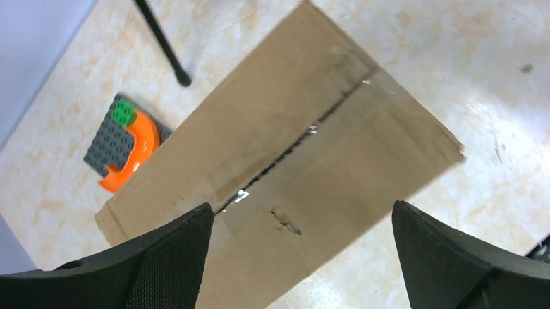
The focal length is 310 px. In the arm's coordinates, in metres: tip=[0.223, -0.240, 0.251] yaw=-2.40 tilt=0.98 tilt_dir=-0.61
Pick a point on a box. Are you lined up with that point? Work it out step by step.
Box: pixel (308, 133)
Going straight down, the gripper lands at: (327, 204)
Error right in the image ≈ -0.012 m
Error up in the image ≈ 0.046 m
Image right, in the arm's axes = (cos(yaw), sin(yaw)) = (cos(-2.40), sin(-2.40)) = (-0.737, -0.675)
Image up, in the arm's axes = (-sin(yaw), cos(yaw)) = (0.675, -0.737)
Move = error right × image right + error up × image up = -0.012 × (-0.737, -0.675) + 0.046 × (0.675, -0.737) = (0.040, -0.026) m
Goal = tip + move = (0.223, -0.240) + (0.040, -0.026) = (0.263, -0.266) m
Length of the move = √(0.040² + (-0.026)²) = 0.048 m
Lined up (within 0.02 m)? 0.048 ≥ 0.02, so no
